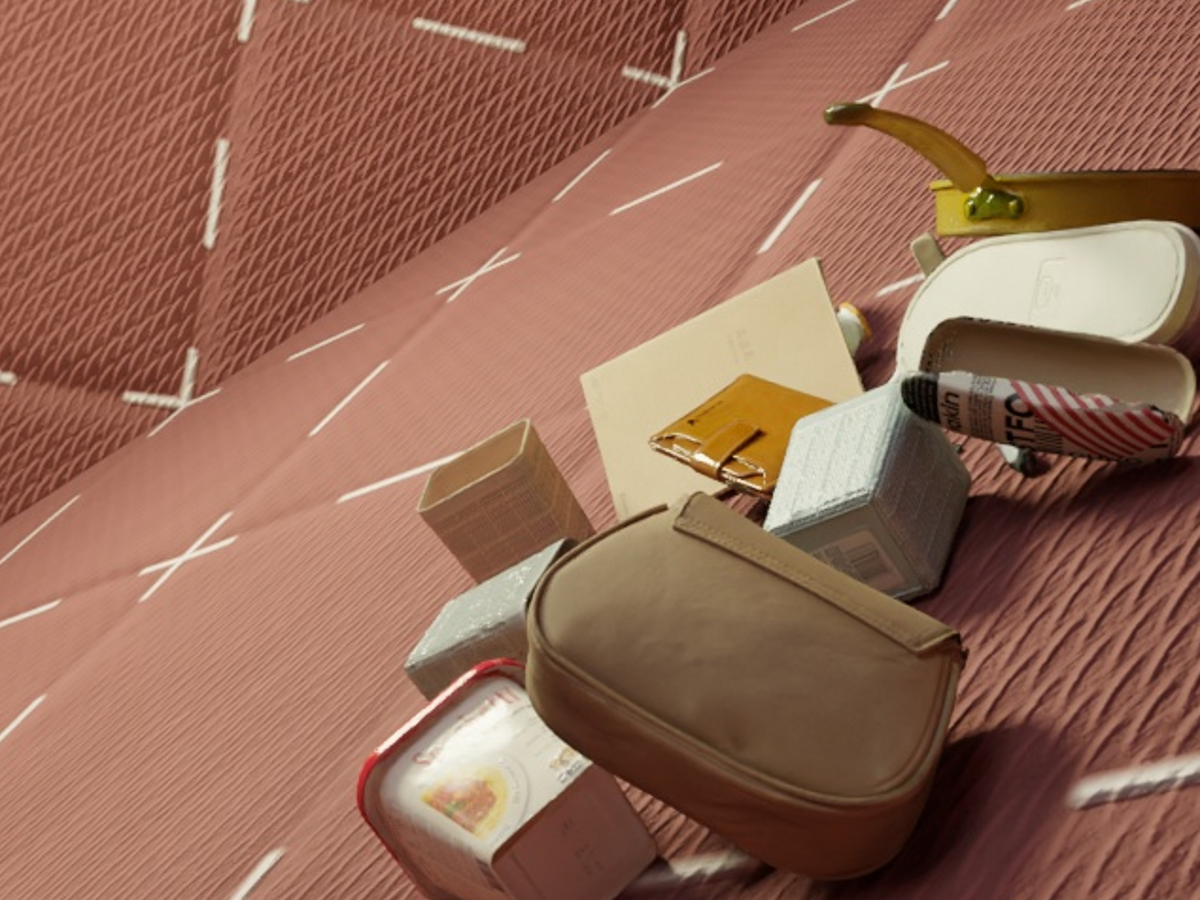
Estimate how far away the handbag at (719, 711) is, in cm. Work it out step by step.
Endpoints: (538, 581), (928, 795)
Physical size ≈ 21.0 cm
Apparent size = sqrt((928 - 538)^2 + (795 - 581)^2) = 445 px
Focal length ≈ 1730 px
Distance = focal length * physical size / apparent size = 1730 * 21.0 / 445 = 81.6 cm
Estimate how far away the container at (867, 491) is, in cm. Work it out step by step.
Endpoints: (899, 385), (841, 571)
Physical size ≈ 11.5 cm
Apparent size = sqrt((899 - 841)^2 + (571 - 385)^2) = 195 px
Distance = focal length * physical size / apparent size = 1730 * 11.5 / 195 = 102.0 cm
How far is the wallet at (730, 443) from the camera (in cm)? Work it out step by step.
Endpoints: (653, 436), (771, 495)
Physical size ≈ 9.2 cm
Apparent size = sqrt((771 - 653)^2 + (495 - 436)^2) = 132 px
Distance = focal length * physical size / apparent size = 1730 * 9.2 / 132 = 120.6 cm
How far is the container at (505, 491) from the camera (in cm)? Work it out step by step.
Endpoints: (439, 540), (561, 471)
Physical size ≈ 10.4 cm
Apparent size = sqrt((561 - 439)^2 + (540 - 471)^2) = 140 px
Distance = focal length * physical size / apparent size = 1730 * 10.4 / 140 = 128.5 cm
